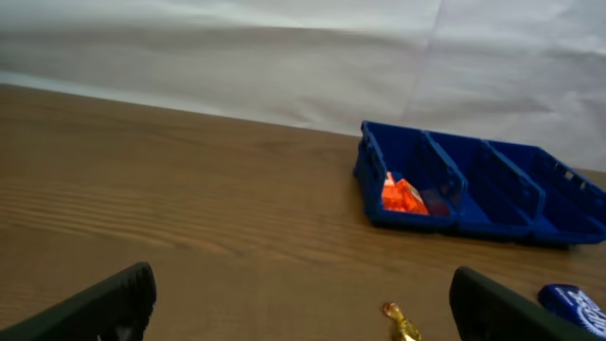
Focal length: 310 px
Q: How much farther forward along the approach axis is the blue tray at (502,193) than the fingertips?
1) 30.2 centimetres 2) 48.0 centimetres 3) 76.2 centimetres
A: 1
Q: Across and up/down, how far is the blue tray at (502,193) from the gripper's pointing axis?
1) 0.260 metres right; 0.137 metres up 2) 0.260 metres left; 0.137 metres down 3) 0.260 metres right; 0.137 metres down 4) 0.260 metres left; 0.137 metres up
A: 3
